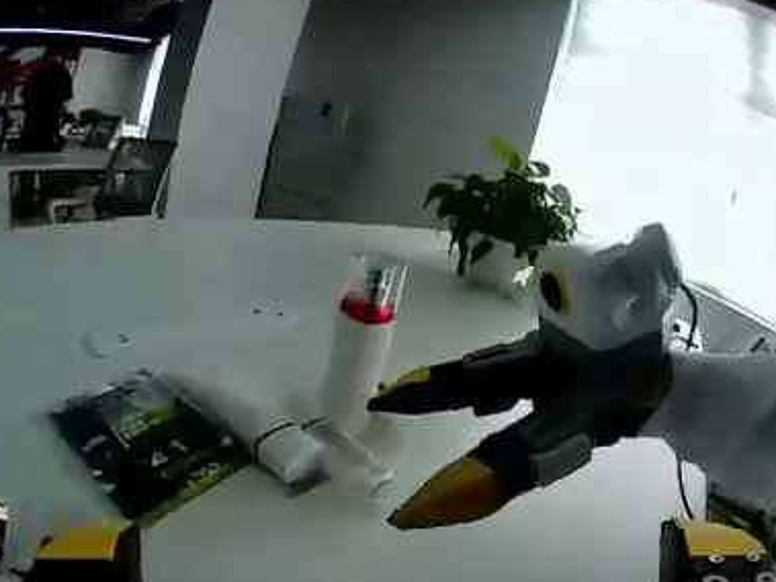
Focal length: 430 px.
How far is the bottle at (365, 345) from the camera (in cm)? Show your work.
True span ≈ 4.7 cm
Edges: (332, 338), (388, 350)
Apparent span = √((388 - 332)² + (350 - 338)²) = 57 px
Depth = focal length × true span / apparent span = 430 × 4.7 / 57 = 35.5 cm
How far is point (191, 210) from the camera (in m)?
2.565
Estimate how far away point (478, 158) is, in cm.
254.7
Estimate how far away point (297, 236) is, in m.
1.046
